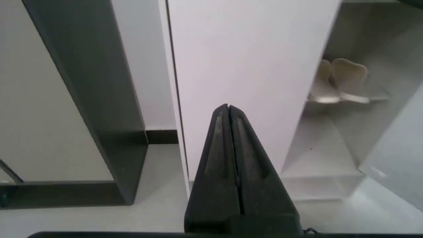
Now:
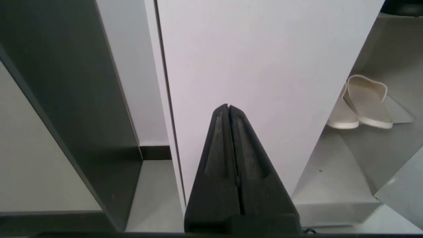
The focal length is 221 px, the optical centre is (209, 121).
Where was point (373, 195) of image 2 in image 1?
[357, 168]
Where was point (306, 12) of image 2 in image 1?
out of view
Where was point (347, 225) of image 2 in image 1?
[337, 199]
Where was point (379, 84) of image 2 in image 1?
[360, 66]
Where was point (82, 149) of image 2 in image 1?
[99, 123]
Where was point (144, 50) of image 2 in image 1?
[150, 39]
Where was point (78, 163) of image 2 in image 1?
[96, 134]
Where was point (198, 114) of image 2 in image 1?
[200, 86]
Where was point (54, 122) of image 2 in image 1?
[78, 96]
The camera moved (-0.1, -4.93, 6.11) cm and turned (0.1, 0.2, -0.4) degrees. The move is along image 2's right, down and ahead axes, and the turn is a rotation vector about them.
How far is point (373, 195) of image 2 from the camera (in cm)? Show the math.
Same point in image 1: (357, 168)
Lens distortion: small
Without the rotation = (357, 168) rotated by (-0.1, -0.2, 0.4) degrees = (356, 169)
Disparity in y = 169 - 195 = -26 px
Pixels from centre = 169 - 121 = 48 px
Depth = (focal length * move down - pixels from centre * move ahead) / disparity = (221 * (-4.93) - 48 * 6.11) / (-26) = (-1089.53 - 293.28) / (-26) = -1382.81 / (-26) = 53.2 cm
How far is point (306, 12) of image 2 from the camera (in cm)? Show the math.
Same point in image 1: out of view, so can't triangulate
Estimated depth: about 23.2 cm
